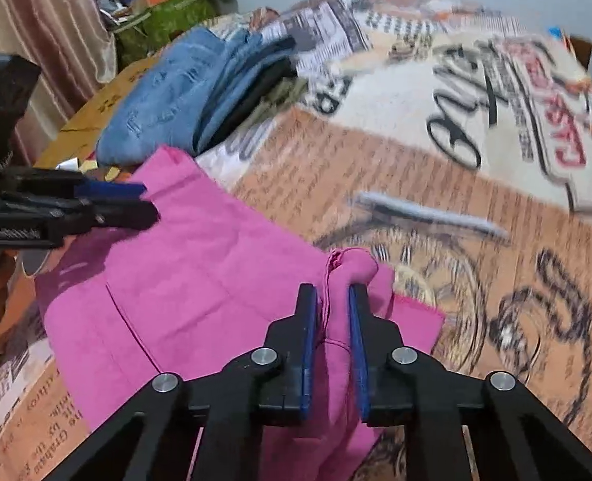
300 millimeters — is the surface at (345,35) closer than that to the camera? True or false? False
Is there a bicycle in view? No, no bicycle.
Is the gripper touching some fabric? Yes, its fingers are pinching a piece of fabric.
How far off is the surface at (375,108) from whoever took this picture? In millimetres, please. 268 millimeters
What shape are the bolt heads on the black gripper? Round
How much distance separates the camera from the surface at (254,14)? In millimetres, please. 832 millimeters
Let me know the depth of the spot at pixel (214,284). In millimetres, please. 164 millimeters
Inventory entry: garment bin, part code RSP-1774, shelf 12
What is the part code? RSP-1774
